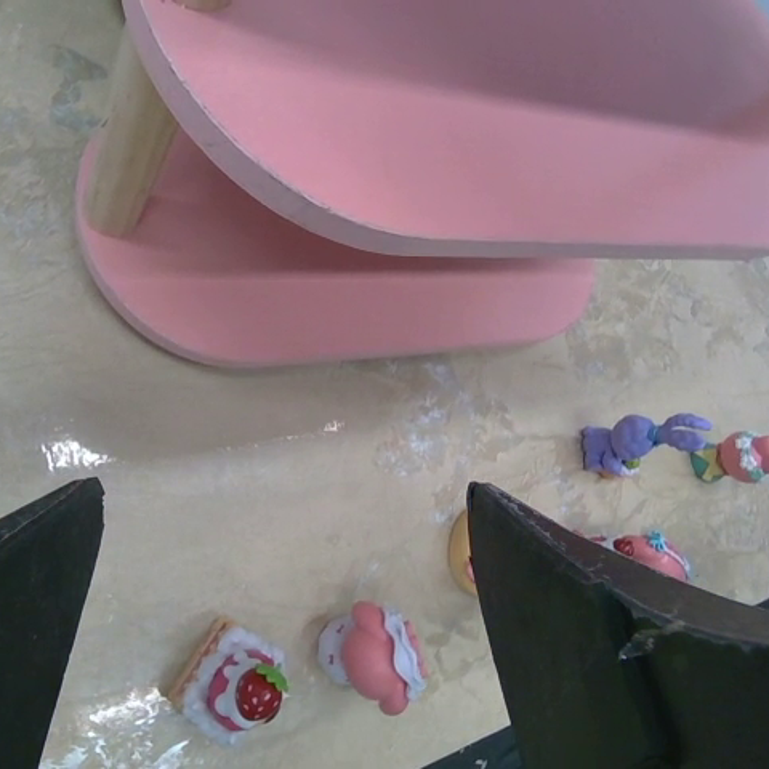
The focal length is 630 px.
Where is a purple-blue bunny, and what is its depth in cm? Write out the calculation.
Location: (614, 452)
Endpoints: (582, 446), (707, 442)
Span in pixels = sqrt((707 - 582)**2 + (446 - 442)**2) = 125 px
True span ~ 8.9 cm
Depth = focal length * true span / span in pixels = 630 * 8.9 / 125 = 44.9 cm
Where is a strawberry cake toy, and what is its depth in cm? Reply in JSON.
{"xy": [229, 689], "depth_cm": 28.4}
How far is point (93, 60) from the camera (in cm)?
38.3
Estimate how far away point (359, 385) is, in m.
0.414
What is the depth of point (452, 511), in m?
0.424
